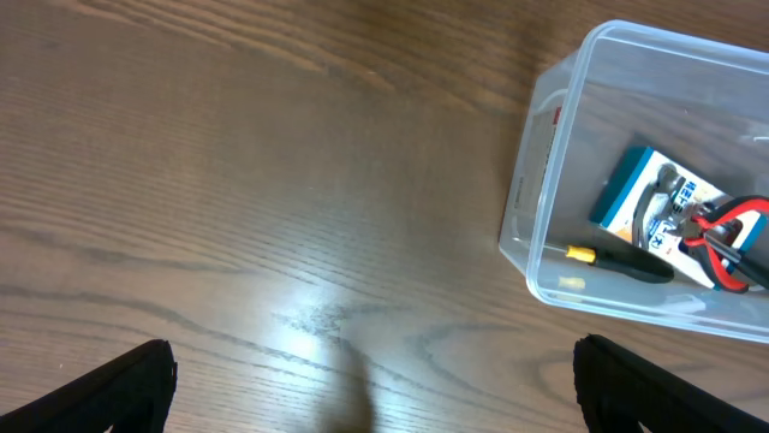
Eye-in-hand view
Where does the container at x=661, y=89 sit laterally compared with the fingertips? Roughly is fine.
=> 24cm right, more or less.
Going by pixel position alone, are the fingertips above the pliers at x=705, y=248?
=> No.
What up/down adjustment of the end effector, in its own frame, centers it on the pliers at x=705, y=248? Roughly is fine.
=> The gripper should go 9cm down.
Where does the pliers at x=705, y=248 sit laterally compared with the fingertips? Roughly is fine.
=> 26cm right, more or less.
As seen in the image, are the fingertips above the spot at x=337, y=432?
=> Yes.
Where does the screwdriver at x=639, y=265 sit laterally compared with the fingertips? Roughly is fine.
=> 23cm right, more or less.
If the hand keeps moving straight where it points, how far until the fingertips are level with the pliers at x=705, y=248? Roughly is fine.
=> Something like 21cm.
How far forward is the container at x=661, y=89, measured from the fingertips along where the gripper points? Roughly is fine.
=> That'd be 28cm.
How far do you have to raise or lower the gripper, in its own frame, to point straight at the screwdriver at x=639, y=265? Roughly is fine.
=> You'd move 12cm down.
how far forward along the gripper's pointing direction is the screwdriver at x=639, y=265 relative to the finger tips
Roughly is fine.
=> Around 23cm to go.
